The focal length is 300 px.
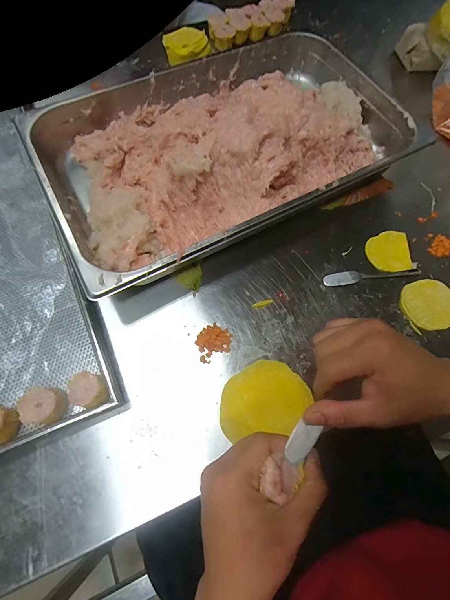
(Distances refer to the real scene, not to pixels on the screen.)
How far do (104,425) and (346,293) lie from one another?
349 millimetres

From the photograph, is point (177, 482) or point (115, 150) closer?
point (177, 482)

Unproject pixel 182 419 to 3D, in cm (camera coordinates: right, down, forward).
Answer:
(-5.0, 13.9, 35.2)

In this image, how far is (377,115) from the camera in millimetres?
486

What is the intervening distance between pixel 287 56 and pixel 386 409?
621mm

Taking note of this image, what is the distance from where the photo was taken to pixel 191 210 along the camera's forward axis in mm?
431

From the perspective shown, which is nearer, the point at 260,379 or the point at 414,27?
the point at 260,379

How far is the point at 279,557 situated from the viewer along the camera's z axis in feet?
0.671

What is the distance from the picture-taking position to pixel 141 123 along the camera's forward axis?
1.628 feet

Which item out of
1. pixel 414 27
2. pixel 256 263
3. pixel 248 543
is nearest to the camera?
pixel 248 543

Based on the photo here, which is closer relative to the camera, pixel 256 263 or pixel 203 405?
pixel 203 405

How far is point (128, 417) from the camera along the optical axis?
349 mm

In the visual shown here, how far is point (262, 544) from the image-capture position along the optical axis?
0.203 meters

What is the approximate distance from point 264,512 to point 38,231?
43.9cm

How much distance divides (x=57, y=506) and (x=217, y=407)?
0.194 meters

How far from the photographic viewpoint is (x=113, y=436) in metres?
0.341

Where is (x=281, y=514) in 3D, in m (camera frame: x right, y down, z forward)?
(0.040, 0.151, 0.212)

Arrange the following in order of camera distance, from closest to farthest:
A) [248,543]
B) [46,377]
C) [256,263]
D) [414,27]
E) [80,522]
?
[248,543]
[80,522]
[46,377]
[256,263]
[414,27]

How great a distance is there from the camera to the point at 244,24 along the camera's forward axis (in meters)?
0.583

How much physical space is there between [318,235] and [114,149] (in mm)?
326

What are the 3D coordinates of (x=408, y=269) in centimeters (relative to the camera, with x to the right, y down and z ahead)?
(26.0, -4.4, 42.7)

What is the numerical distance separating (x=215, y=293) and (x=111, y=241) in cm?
15.5

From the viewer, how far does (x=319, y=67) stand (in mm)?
542
